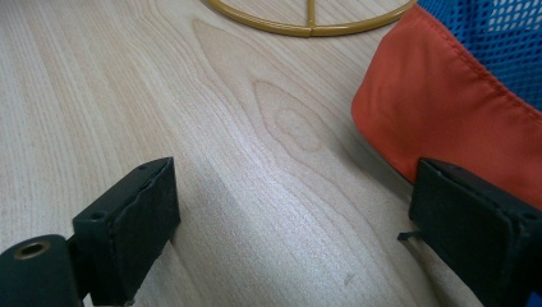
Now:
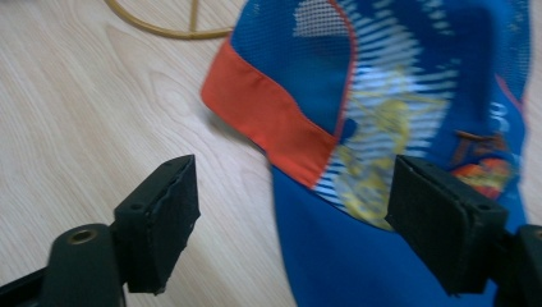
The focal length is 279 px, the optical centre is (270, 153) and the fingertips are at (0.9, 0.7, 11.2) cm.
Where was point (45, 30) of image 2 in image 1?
[116, 25]
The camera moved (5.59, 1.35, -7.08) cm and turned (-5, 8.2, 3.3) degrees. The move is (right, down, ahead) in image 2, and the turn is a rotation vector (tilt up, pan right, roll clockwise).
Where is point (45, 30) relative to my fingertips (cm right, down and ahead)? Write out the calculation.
Same point in image 1: (116, 25)
Lens distortion: small
With the camera's turn undone = (116, 25) rotated by (5, -8.2, -3.3) degrees = (40, -9)
Shift in y = -9 - 30 = -39 px
Pixels from centre = -9 - 153 = -162 px
Depth = (focal length · move down - pixels from centre · move ahead) / shift = (279 · 1.35 - (-162) · (-7.08)) / (-39) = (376.65 - 1146.96) / (-39) = -770.31 / (-39) = 19.8 cm
Right of the camera ≈ -16.2 cm
Down from the camera ≈ -8.8 cm
Offset = (right, down, depth) - fingertips = (-16.2, -8.8, 19.8) - (0.9, 0.7, 11.2) = (-17.1, -9.5, 8.6) cm
Would the fingertips close on that exact spot? no
